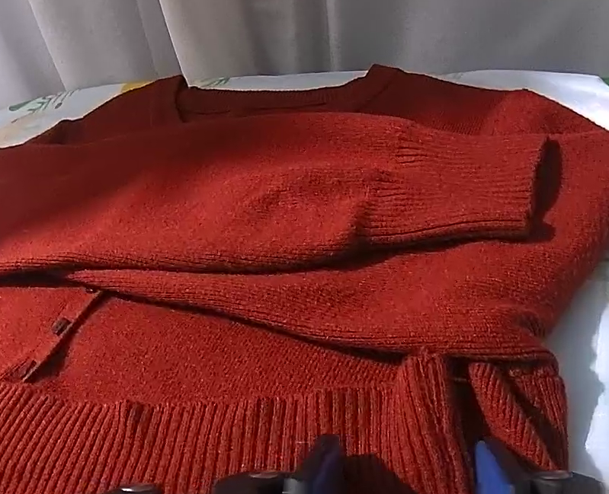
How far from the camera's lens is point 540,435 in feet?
0.472

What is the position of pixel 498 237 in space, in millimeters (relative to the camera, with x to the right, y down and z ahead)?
(73, -5, 209)

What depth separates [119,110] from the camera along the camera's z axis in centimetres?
43.4

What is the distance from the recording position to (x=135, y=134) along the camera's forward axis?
0.371 meters

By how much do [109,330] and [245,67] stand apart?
1.072 ft

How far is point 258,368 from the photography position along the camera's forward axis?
19.8 centimetres

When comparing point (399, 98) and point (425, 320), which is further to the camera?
point (399, 98)

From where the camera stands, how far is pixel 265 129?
31.4 cm

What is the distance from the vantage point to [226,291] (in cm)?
22.9

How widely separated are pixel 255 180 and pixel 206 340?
0.301 feet

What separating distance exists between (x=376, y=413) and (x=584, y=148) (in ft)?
0.524

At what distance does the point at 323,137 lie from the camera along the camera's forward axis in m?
0.292

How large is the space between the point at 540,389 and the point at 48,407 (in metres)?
0.167

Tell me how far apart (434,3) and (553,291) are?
0.976 ft

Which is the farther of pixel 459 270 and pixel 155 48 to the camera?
pixel 155 48

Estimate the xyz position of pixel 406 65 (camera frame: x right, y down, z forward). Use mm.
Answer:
(78, -150, 444)

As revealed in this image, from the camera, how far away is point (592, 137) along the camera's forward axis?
231mm

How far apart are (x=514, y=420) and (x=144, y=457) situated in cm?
10.9

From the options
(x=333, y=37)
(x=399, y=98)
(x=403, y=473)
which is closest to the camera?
(x=403, y=473)

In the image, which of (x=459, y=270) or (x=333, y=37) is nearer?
(x=459, y=270)

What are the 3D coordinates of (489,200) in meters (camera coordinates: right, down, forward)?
(0.073, -0.019, 0.217)

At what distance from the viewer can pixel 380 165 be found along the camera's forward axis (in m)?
0.263

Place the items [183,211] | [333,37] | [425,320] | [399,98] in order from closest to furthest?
[425,320] < [183,211] < [399,98] < [333,37]
